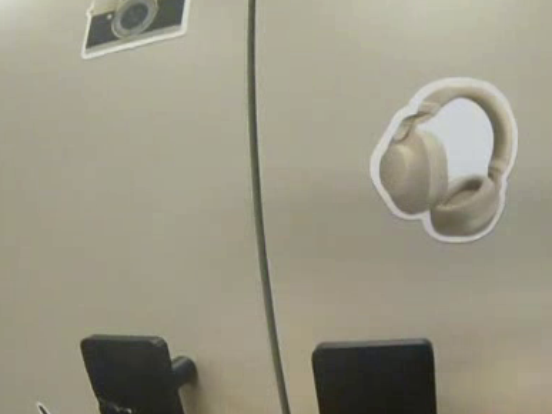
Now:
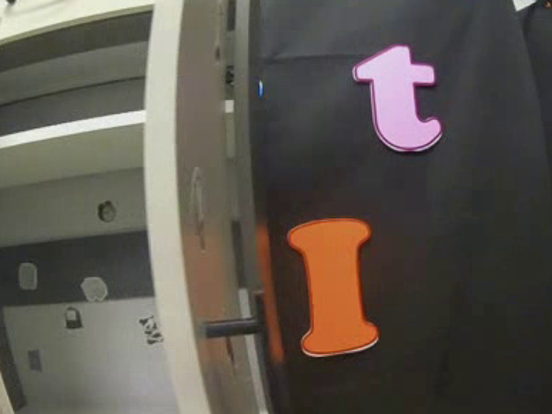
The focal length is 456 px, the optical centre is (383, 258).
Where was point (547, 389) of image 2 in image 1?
out of view
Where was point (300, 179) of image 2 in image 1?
hidden
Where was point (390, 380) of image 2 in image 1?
out of view
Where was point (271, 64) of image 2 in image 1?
hidden
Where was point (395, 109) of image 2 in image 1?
out of view
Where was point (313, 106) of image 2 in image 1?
out of view
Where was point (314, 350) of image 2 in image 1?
hidden
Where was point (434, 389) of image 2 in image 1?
out of view
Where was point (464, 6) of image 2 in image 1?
out of view
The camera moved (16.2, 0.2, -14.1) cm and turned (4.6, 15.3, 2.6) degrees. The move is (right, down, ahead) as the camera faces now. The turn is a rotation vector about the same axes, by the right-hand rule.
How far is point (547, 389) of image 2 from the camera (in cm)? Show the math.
Same point in image 1: out of view, so can't triangulate
Depth by eye ≈ 115.5 cm
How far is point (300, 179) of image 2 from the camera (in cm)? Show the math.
Same point in image 1: hidden, so can't triangulate
Depth by eye ≈ 94.0 cm
